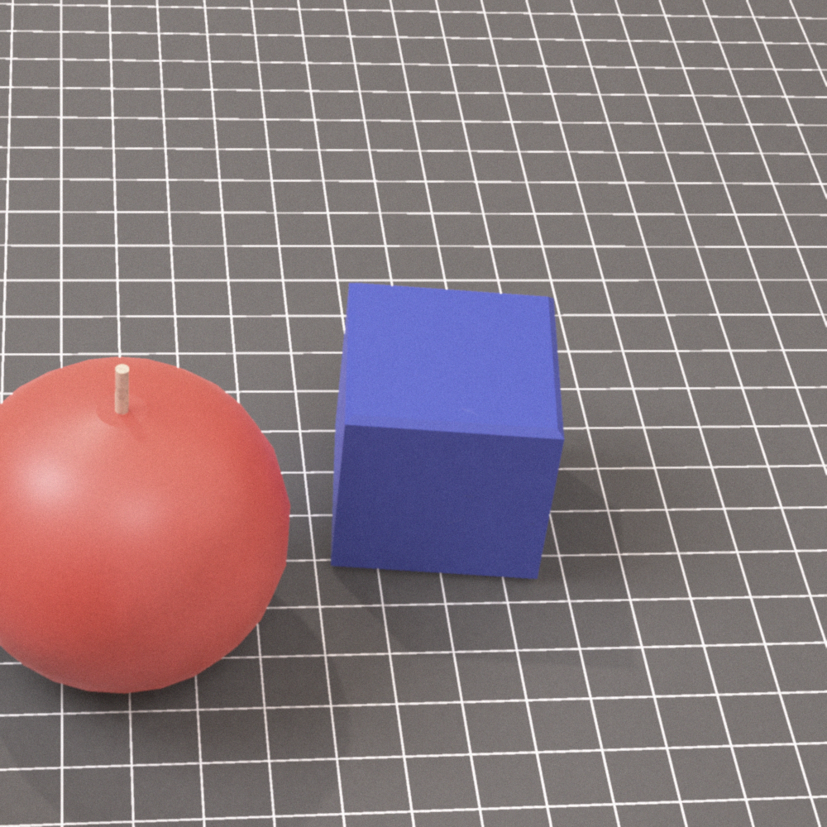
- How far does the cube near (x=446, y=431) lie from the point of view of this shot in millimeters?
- About 440 millimetres.
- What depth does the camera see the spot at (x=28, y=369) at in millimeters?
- About 504 millimetres.
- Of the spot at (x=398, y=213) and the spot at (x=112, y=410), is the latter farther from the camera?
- No.
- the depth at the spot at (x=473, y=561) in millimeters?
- About 466 millimetres.
